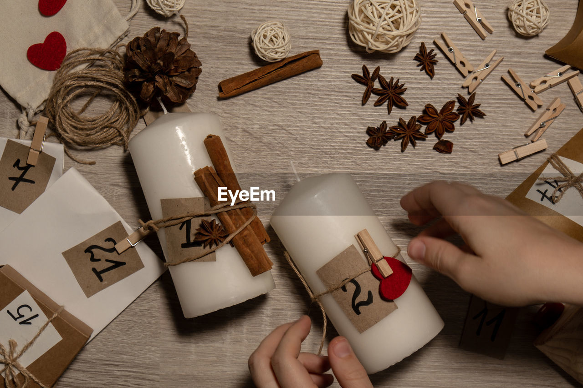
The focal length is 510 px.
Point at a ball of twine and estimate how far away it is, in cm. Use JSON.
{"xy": [82, 92], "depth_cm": 40.1}
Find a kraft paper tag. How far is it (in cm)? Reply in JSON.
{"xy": [355, 289], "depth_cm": 33.1}
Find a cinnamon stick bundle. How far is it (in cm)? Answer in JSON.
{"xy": [233, 223], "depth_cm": 34.0}
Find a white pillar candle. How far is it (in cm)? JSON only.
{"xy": [176, 179], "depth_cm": 33.7}
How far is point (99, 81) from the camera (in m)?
0.397
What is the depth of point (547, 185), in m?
0.387
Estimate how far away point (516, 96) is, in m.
0.408
